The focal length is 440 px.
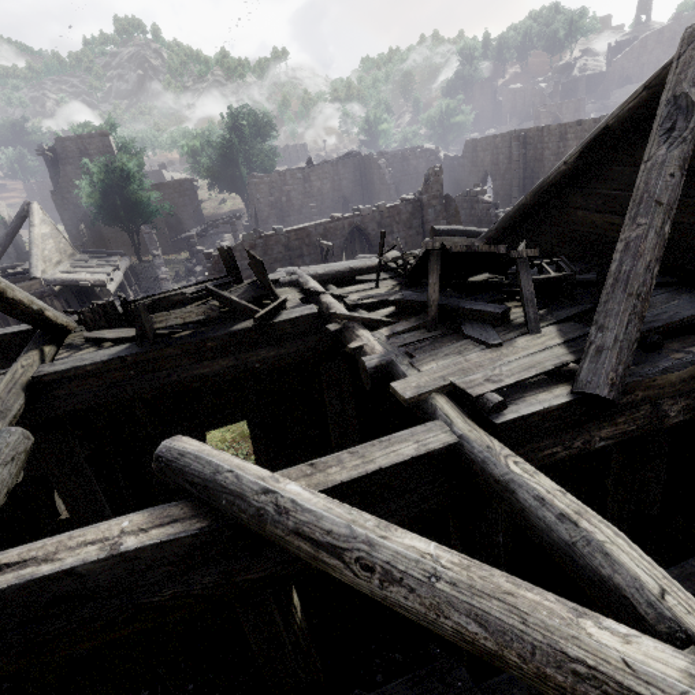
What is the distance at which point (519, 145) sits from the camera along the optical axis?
35.7 m

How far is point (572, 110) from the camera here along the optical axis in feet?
194

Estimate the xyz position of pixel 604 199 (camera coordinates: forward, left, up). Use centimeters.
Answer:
(732, -422, 241)

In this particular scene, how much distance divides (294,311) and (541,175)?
112ft

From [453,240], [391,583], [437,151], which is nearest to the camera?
[391,583]

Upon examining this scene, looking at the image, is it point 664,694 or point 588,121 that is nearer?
point 664,694

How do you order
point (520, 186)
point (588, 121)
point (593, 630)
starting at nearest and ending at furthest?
point (593, 630) → point (588, 121) → point (520, 186)

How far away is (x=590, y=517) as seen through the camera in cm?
286

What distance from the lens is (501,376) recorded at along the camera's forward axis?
182 inches

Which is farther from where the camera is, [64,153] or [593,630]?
[64,153]

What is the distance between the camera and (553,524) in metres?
2.96

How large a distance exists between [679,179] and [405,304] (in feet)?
11.6

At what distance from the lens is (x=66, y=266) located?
23.1 metres

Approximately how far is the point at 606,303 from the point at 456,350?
1.64 metres

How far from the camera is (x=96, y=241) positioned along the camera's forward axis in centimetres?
4495

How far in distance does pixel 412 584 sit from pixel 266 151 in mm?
55876

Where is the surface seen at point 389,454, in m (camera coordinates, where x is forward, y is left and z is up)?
(3.92, -0.39, -0.99)

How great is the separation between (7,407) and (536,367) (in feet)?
21.7

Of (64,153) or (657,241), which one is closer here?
(657,241)

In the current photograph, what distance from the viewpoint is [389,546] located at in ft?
8.30

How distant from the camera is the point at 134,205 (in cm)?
3298

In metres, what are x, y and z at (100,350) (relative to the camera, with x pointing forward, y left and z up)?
(6.85, 3.82, -0.07)

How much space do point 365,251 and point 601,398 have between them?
65.4ft
